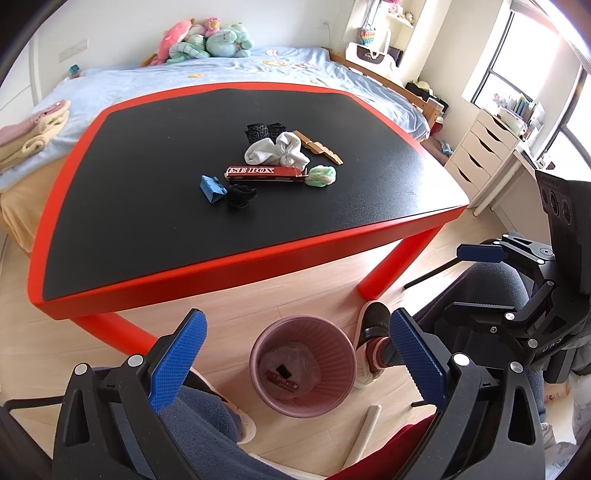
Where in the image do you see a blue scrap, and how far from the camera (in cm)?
[212, 188], 21.1 cm

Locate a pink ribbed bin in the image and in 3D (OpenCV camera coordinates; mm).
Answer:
(334,397), at (72, 296, 383)

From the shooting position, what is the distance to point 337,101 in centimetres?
48.6

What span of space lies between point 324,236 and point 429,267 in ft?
2.873

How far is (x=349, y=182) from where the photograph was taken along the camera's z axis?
286mm

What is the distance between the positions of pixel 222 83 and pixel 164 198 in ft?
1.450

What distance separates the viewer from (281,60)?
1.029 metres

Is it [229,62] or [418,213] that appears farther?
[229,62]

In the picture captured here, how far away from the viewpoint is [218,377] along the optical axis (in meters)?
0.508

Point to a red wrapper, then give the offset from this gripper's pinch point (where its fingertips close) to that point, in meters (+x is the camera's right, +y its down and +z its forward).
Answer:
[280, 381], offset (-0.045, 0.311, 0.391)

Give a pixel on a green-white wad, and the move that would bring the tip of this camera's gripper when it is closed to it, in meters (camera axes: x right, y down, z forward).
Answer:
(323, 177), offset (0.030, -0.120, 0.126)

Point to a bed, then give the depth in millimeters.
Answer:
(222,70), 726 millimeters

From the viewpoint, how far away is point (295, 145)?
24.7 cm

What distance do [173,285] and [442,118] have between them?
2.514m

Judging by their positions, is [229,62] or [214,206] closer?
[214,206]

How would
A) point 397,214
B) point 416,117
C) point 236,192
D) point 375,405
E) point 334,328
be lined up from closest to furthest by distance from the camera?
point 236,192 → point 397,214 → point 334,328 → point 375,405 → point 416,117

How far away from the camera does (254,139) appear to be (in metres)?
0.260

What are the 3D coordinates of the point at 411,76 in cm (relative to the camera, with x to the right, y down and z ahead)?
(108.7, -167.2, 150.3)

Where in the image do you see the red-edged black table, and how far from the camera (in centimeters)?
(222, 273), 19.2 centimeters

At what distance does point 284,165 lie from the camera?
25.2 cm

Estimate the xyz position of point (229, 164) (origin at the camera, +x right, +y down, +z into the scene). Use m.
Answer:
(-0.084, -0.105, 0.258)

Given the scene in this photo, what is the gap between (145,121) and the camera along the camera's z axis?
29.4 centimetres

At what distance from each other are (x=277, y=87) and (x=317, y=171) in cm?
39.6
